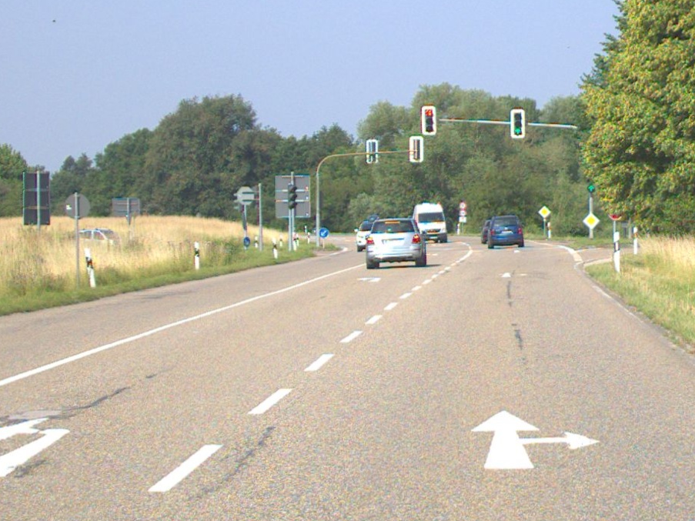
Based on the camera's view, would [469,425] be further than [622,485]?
Yes

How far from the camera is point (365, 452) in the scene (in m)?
17.0

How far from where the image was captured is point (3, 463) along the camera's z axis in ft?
53.5

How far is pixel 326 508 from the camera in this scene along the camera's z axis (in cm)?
1381

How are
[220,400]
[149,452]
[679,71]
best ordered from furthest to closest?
[679,71], [220,400], [149,452]

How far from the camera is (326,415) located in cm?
1994

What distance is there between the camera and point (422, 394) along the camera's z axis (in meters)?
22.3

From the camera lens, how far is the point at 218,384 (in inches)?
951

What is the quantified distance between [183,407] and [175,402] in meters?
1.00

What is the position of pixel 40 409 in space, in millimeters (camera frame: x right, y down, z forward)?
(-2427, 1167, 21044)

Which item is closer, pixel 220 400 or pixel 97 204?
pixel 220 400

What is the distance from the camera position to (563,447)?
55.9ft

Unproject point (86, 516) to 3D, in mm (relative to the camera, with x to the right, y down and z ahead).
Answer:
(-1320, 1290, 13470)

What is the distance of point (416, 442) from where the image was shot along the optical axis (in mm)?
17611

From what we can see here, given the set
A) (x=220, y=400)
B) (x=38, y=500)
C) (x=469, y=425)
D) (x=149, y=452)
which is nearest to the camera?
(x=38, y=500)

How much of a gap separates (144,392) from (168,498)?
29.0 ft

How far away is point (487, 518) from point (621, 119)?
6611 centimetres

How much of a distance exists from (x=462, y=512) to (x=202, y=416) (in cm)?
684

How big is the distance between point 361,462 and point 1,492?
2.51 meters

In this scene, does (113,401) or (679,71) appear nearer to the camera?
(113,401)

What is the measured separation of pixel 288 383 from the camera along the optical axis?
24.1 metres

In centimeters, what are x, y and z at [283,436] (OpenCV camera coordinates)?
(-44, 121, 1827)

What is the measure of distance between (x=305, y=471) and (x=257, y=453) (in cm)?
133
